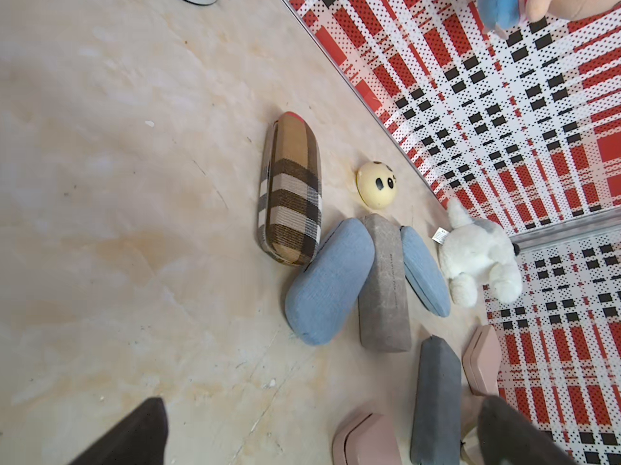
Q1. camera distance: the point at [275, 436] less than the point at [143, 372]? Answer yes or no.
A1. No.

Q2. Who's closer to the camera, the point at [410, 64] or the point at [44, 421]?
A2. The point at [44, 421].

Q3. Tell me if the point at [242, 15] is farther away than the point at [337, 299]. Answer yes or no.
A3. Yes.

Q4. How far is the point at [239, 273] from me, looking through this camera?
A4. 280 mm.

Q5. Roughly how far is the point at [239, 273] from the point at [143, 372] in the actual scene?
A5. 99 mm.

